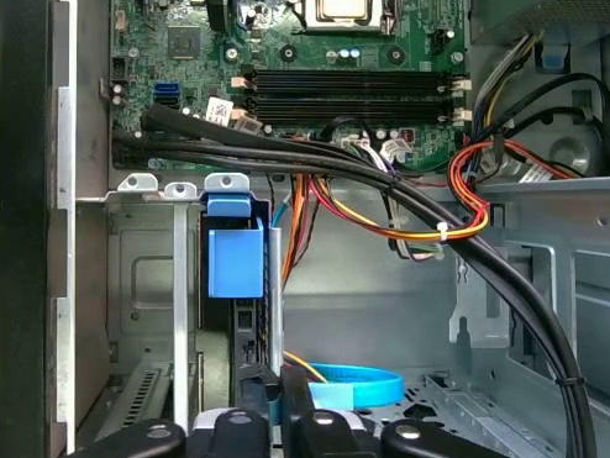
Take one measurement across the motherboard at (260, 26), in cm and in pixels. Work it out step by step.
Actual size ≈ 24.4 cm
Endpoints: (112, 26), (463, 26)
Size in the image = 463 - 112 = 351 px
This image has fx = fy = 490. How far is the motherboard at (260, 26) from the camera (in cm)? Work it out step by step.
Depth = focal length * actual size / size in the image = 490 * 24.4 / 351 = 34.1 cm
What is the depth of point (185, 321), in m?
0.191
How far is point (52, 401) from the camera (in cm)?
17.2
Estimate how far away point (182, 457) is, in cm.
10.3
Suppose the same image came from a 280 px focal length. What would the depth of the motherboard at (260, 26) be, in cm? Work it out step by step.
Depth = focal length * actual size / size in the image = 280 * 24.4 / 351 = 19.5 cm
